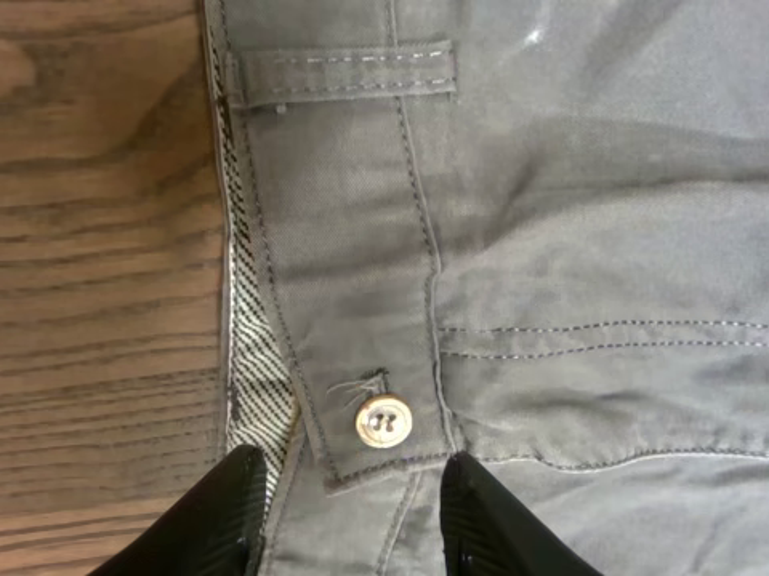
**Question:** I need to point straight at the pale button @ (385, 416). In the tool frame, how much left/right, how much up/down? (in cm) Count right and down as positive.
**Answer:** [0.9, 2.6]

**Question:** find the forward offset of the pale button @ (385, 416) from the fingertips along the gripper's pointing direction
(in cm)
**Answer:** 4.7

